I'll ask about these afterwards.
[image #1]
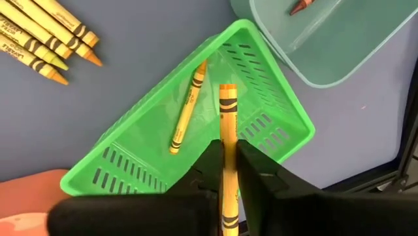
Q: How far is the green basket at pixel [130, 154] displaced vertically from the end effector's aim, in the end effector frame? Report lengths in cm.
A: To bring the jaws onto the green basket at pixel [130, 154] vertically in the wrist view, the gripper should travel 4.3 cm down.
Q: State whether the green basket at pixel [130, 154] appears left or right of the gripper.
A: From the hand's current position, the green basket at pixel [130, 154] is to the left.
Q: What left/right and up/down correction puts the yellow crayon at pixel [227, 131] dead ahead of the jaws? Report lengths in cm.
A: The planar move that aligns the end effector with the yellow crayon at pixel [227, 131] is 0.2 cm left and 1.5 cm up.
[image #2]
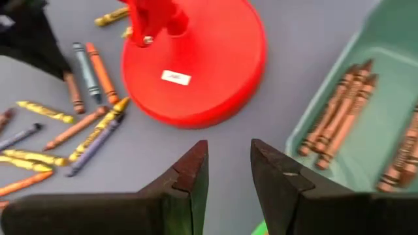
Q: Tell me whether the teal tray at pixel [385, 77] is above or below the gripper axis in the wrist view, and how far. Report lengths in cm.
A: In the wrist camera image, the vertical offset of the teal tray at pixel [385, 77] from the gripper's pointing line is 2.4 cm up.
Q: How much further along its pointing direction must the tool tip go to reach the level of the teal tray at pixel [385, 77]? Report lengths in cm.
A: The forward offset of the teal tray at pixel [385, 77] from the gripper's fingertips along the gripper's axis is 8.1 cm.
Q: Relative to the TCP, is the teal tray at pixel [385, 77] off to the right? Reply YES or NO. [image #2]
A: YES
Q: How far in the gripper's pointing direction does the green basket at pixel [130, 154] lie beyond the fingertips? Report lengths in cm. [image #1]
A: Along the gripper's pointing direction, the green basket at pixel [130, 154] lies ahead of the fingertips by 7.4 cm.
